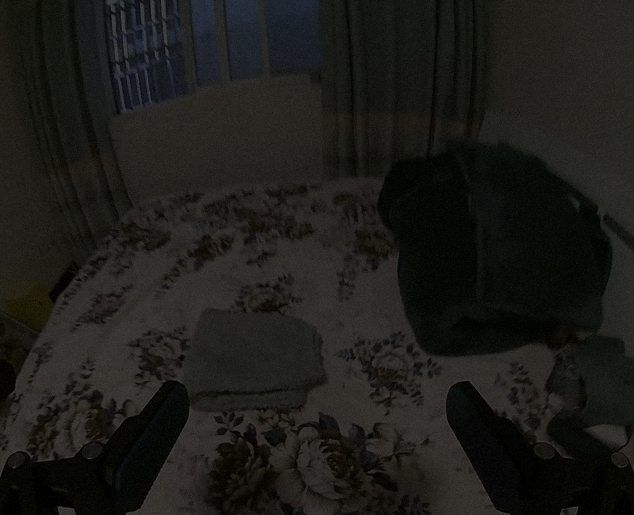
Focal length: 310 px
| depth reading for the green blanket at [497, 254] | 60.8 cm |
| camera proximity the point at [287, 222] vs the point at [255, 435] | the point at [255, 435] |
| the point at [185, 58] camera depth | 152.6 cm |
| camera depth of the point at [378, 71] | 139.2 cm |
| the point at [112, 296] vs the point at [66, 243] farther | the point at [66, 243] |
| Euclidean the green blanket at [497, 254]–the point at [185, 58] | 196.2 cm |
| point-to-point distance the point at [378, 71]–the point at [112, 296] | 158.2 cm |
